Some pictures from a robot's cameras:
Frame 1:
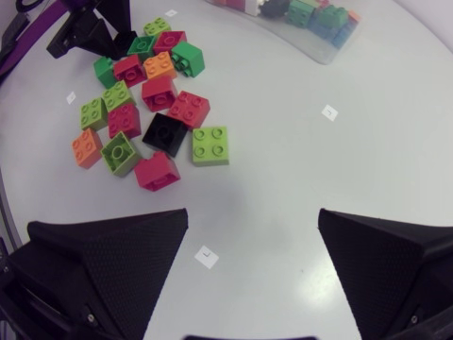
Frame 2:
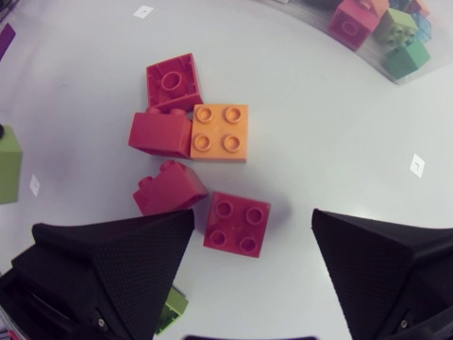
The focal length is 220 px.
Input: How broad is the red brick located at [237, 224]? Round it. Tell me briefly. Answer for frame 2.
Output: Probably around 3cm.
